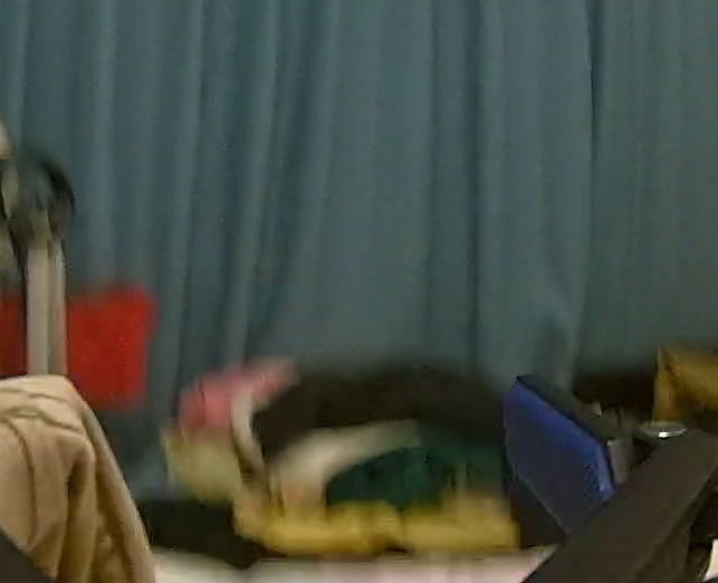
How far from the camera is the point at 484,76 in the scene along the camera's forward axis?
1.743 meters

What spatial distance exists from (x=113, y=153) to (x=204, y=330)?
419 mm

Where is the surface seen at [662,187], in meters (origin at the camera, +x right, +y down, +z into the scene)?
(0.706, -0.230, 1.829)

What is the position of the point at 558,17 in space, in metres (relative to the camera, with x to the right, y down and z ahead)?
(0.458, -0.607, 1.762)

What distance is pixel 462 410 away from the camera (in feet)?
4.781

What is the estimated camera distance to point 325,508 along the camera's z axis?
1.374 meters

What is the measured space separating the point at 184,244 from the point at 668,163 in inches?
43.64

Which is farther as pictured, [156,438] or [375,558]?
[156,438]

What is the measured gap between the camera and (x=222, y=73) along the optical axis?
5.598ft

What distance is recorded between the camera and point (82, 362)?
136.2 cm

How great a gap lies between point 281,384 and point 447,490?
353 millimetres

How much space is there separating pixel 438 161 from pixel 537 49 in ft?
1.119

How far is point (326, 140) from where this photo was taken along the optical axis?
1719 mm

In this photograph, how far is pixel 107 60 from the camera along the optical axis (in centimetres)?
163.3

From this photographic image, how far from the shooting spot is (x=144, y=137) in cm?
167.5

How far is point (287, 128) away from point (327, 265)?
0.990ft

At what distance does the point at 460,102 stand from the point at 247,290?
24.19 inches

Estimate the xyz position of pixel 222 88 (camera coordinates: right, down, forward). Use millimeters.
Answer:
(-287, -429, 1709)

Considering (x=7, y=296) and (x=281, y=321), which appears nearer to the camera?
(x=7, y=296)

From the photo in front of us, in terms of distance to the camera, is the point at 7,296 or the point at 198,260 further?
the point at 198,260

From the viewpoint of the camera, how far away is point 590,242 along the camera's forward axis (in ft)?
5.921
